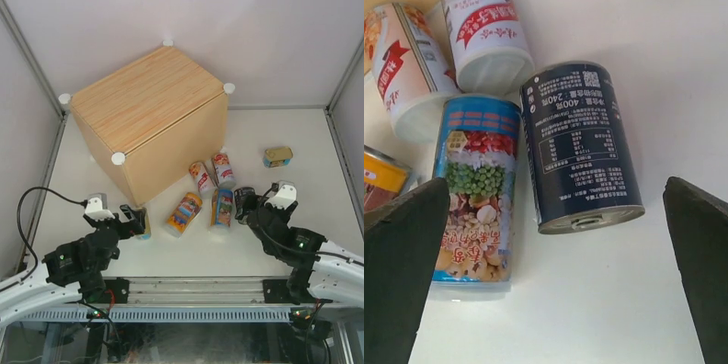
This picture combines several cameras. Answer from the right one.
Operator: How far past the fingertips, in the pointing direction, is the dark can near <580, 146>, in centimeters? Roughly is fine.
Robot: Approximately 6 cm
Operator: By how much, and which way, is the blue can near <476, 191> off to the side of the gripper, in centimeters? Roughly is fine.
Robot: 6 cm left
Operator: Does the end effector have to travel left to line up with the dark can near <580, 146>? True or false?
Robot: False
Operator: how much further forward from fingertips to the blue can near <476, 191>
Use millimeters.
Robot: Approximately 50 mm
